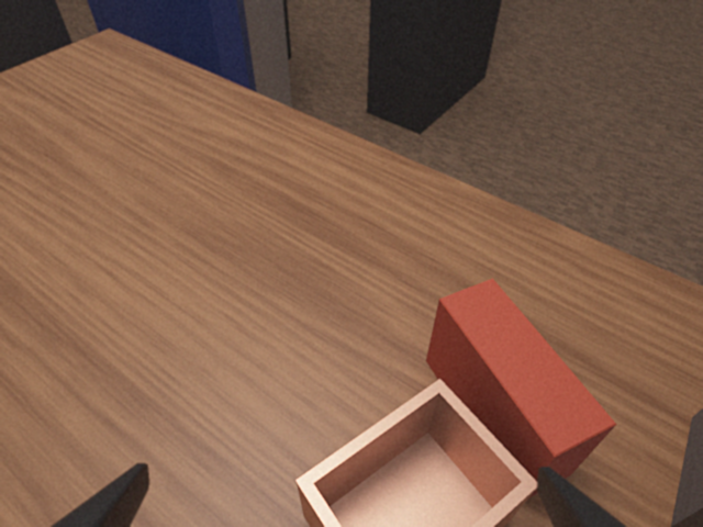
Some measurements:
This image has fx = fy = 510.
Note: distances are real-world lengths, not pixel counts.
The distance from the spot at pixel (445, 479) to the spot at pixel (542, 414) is 8.3 cm.
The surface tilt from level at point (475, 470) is 90°.
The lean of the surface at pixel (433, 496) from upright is 90°.
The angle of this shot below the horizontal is 48°.
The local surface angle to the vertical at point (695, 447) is 0°.
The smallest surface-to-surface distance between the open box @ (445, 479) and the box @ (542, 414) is 1.0 cm.
